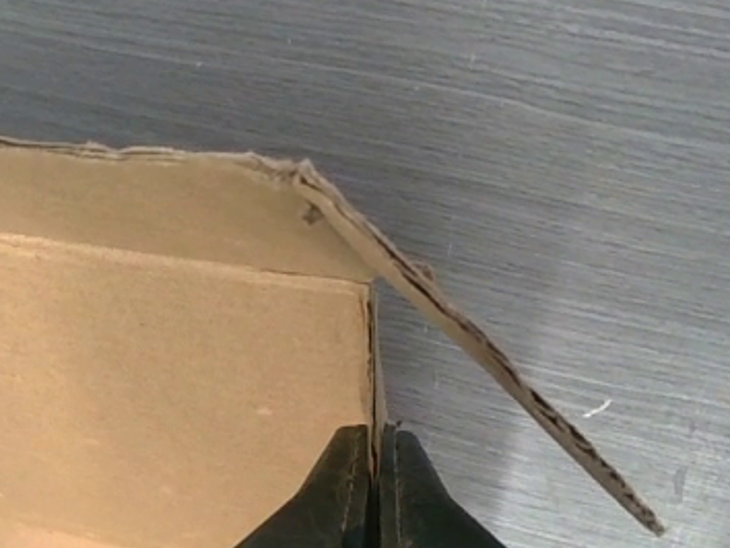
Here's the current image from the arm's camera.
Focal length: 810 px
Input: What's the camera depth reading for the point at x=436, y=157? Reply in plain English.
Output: The z-distance from the camera to the point at x=436, y=157 is 0.324 metres.
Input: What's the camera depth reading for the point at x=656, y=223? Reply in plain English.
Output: The z-distance from the camera to the point at x=656, y=223 is 0.308 metres.
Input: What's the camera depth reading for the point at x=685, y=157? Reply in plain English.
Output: The z-distance from the camera to the point at x=685, y=157 is 0.305 metres.
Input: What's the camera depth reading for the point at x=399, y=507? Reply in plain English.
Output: The z-distance from the camera to the point at x=399, y=507 is 0.099 metres.
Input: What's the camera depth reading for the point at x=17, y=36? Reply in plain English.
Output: The z-distance from the camera to the point at x=17, y=36 is 0.358 metres.
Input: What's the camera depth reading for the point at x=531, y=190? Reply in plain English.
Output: The z-distance from the camera to the point at x=531, y=190 is 0.317 metres.
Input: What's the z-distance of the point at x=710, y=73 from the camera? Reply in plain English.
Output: In this image, the depth of the point at x=710, y=73 is roughly 0.302 metres.
